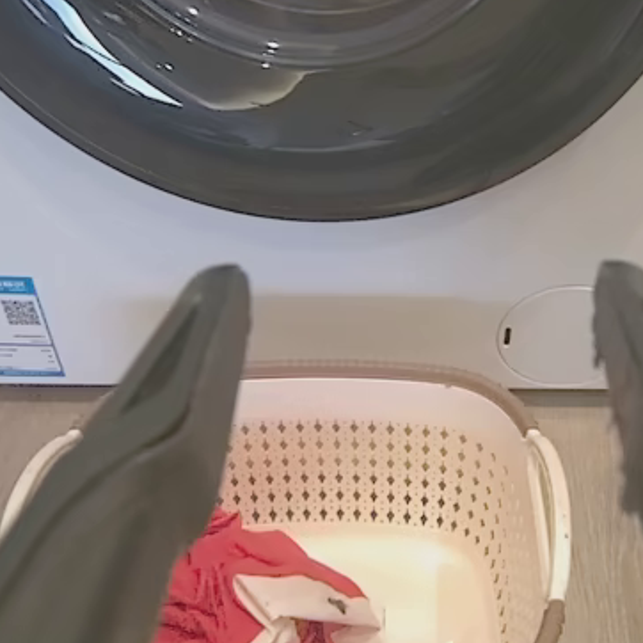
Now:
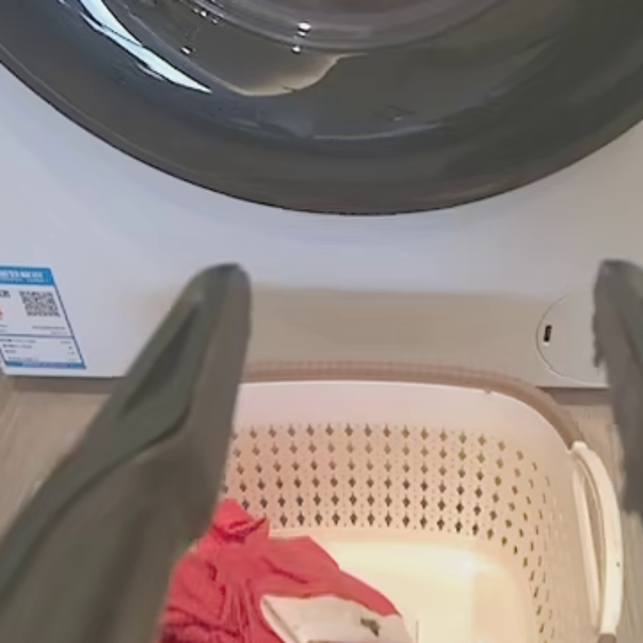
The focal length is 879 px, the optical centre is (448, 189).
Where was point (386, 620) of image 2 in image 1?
[353, 602]
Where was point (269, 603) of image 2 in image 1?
[240, 581]
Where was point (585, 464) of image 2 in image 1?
[538, 450]
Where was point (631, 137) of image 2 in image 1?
[580, 147]
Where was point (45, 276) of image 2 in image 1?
[26, 285]
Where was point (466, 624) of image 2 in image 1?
[430, 613]
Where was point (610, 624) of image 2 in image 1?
[558, 590]
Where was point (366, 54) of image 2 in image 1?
[332, 70]
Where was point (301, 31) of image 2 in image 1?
[270, 49]
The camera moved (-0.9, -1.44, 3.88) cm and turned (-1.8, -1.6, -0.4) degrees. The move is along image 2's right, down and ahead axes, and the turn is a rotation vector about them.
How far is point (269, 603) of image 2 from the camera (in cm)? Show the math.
Same point in image 1: (240, 581)
Lens distortion: small
With the camera's turn undone = (240, 581) rotated by (1.8, 1.6, 0.4) degrees = (266, 545)
Disparity in y = 545 − 603 = -58 px
Pixels from centre = 545 − 189 = 356 px
Depth = (focal length × move down − pixels from centre × move ahead) / disparity = (879 × (-1.44) − 356 × 3.88) / (-58) = (-1265.76 − 1381.28) / (-58) = -2647.04 / (-58) = 45.6 cm
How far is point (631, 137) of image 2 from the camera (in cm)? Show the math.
Same point in image 1: (580, 147)
Lens distortion: small
With the camera's turn undone = (580, 147) rotated by (1.8, 1.6, 0.4) degrees = (606, 120)
Disparity in x = 606 − 631 = -25 px
Pixels from centre = 606 − 448 = 158 px
Depth = (focal length × move right − pixels from centre × move ahead) / disparity = (879 × (-0.9) − 158 × 3.88) / (-25) = (-791.1 − 613.04) / (-25) = -1404.14 / (-25) = 56.2 cm
